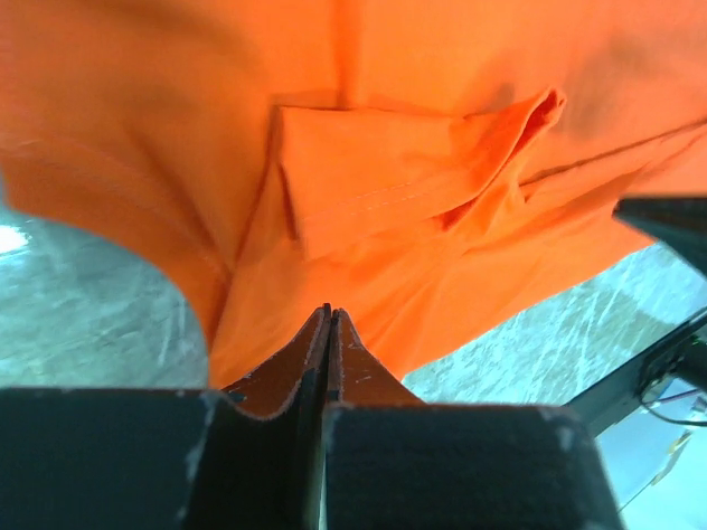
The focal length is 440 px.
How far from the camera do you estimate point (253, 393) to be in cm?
7.7

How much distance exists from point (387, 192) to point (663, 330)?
55.7 cm

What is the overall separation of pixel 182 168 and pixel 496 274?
212mm

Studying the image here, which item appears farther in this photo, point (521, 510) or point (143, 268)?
point (143, 268)

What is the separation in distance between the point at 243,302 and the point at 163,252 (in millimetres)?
39

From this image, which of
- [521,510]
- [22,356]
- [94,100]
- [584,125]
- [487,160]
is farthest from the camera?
[584,125]

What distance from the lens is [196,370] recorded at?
20.5cm

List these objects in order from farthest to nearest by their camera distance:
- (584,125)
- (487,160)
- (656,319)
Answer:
(656,319)
(584,125)
(487,160)

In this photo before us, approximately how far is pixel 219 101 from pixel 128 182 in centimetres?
4.3

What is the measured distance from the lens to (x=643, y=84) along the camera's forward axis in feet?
0.995

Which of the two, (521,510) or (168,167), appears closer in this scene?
(521,510)

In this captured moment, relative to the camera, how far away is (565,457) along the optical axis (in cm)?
3.1

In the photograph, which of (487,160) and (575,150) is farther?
(575,150)

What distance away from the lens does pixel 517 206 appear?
0.869 feet

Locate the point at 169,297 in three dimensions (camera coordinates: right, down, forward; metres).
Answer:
(-0.077, 0.014, 0.182)

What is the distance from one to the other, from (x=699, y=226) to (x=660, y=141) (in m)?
0.205

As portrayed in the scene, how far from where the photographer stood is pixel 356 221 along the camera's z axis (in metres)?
0.177

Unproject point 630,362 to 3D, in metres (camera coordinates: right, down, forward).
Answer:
(0.345, 0.122, 0.543)

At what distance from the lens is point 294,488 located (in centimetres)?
6.2

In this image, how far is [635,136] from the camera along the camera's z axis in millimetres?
325

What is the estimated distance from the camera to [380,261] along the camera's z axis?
227 mm

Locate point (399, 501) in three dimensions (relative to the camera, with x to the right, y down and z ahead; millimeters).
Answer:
(3, 16, 29)

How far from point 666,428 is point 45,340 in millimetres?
1003
